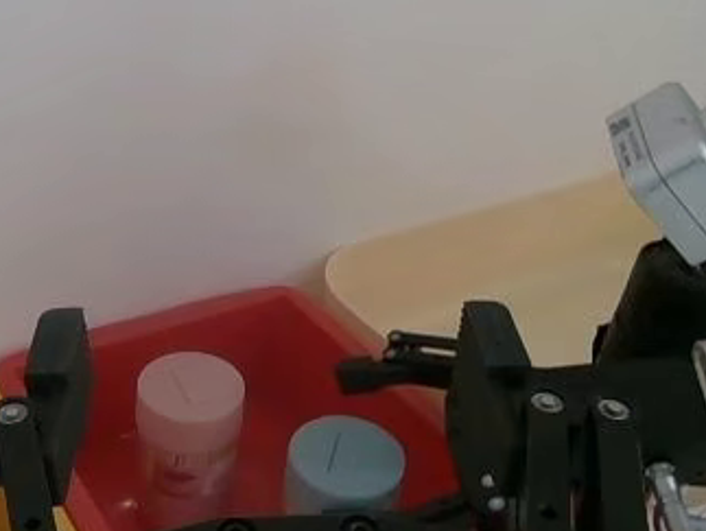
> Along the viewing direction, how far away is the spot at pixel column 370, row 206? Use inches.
21.6 inches.
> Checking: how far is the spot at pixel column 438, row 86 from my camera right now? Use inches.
21.3 inches.
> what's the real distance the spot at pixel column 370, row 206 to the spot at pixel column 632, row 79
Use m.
0.268 metres.
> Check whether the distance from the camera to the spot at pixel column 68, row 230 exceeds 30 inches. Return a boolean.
False
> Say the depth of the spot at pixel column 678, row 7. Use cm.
68.3 centimetres.
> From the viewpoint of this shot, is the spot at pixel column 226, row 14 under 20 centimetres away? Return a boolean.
False
